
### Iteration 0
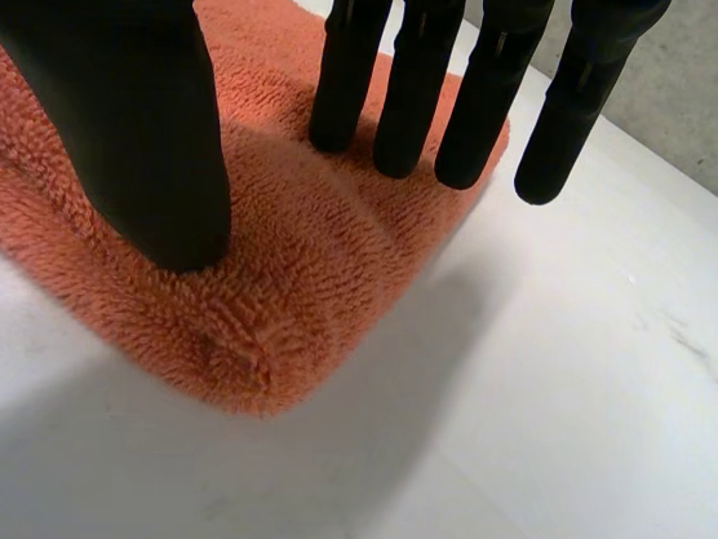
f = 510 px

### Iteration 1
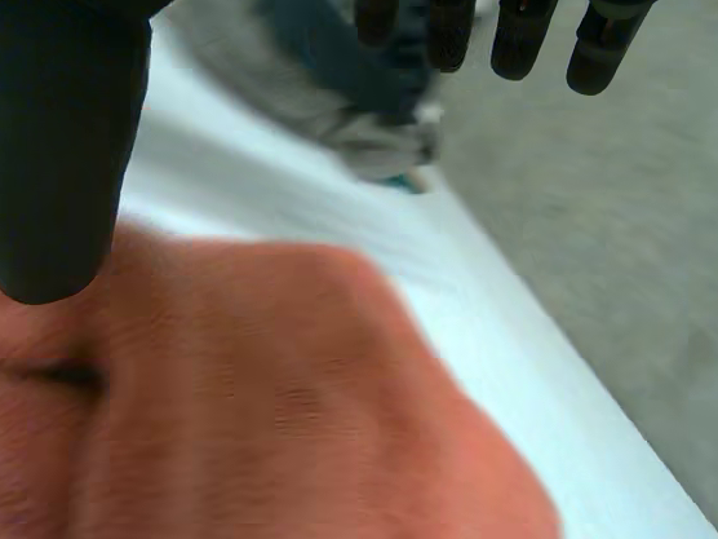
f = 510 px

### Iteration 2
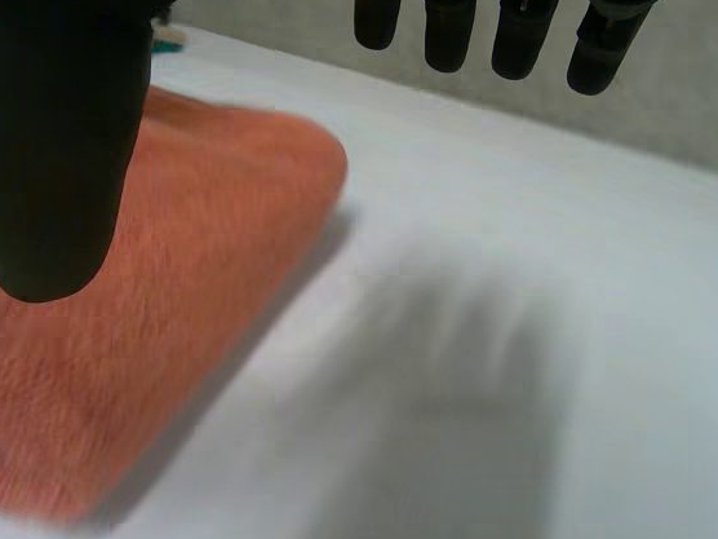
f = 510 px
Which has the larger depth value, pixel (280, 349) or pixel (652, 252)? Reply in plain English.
In this photo, of pixel (280, 349) and pixel (652, 252), the more distant one is pixel (652, 252).
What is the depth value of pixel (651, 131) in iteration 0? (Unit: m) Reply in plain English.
Looking through the camera, pixel (651, 131) in iteration 0 is about 0.546 metres away.
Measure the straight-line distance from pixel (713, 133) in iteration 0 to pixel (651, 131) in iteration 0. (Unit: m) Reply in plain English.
Measured in 3D, the distance from pixel (713, 133) in iteration 0 to pixel (651, 131) in iteration 0 is 0.056 metres.
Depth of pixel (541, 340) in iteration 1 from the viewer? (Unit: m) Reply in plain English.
Along the camera's viewing axis, pixel (541, 340) in iteration 1 is 0.569 metres out.
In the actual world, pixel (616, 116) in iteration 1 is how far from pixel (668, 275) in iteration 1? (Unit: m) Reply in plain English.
As the crow flies, pixel (616, 116) in iteration 1 to pixel (668, 275) in iteration 1 is 0.220 metres.
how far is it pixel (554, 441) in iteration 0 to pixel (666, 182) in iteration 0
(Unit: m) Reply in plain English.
The actual distance between pixel (554, 441) in iteration 0 and pixel (666, 182) in iteration 0 is close to 0.407 metres.
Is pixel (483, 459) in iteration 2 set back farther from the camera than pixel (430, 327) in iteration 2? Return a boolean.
False
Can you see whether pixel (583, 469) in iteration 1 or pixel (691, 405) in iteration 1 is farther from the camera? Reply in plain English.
Comparing pixel (583, 469) in iteration 1 with pixel (691, 405) in iteration 1, the object at greater depth is pixel (691, 405) in iteration 1.
